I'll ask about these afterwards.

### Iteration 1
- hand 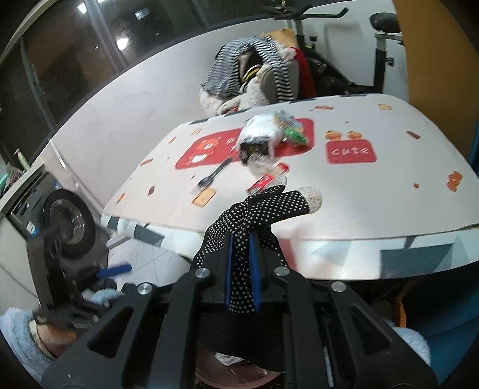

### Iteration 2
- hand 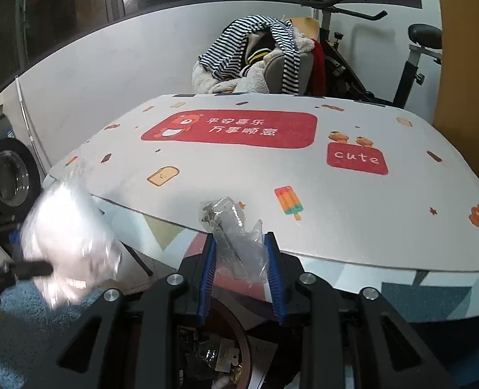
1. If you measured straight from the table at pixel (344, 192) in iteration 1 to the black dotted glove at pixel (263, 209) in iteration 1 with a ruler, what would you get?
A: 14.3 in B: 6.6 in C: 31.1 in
B
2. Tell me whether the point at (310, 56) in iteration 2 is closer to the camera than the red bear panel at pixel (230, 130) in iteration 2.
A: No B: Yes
A
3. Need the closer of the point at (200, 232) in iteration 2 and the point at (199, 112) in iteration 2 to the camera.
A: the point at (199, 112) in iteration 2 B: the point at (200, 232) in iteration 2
B
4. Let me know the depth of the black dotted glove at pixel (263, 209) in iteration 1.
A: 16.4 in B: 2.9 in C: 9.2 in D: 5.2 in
D
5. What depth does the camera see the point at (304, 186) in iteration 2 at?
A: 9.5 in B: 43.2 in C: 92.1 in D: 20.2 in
A
